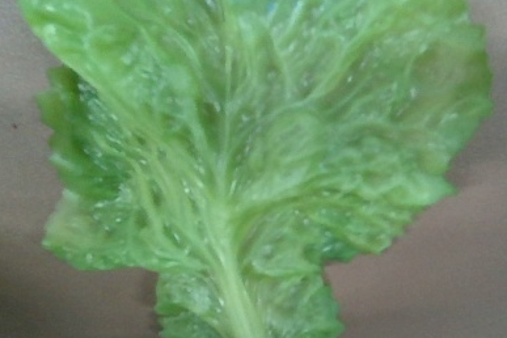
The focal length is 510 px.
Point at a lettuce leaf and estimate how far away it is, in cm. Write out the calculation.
Location: (270, 91)
Endpoints: (38, 36), (410, 220)
Apparent span = √((410 − 38)² + (220 − 36)²) = 415 px
Physical span ≈ 10.1 cm
Distance from the camera = focal length × physical span ÷ apparent span = 510 × 10.1 ÷ 415 = 12.4 cm
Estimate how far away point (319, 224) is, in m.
0.135
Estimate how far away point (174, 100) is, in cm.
11.9
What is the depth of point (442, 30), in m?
0.124
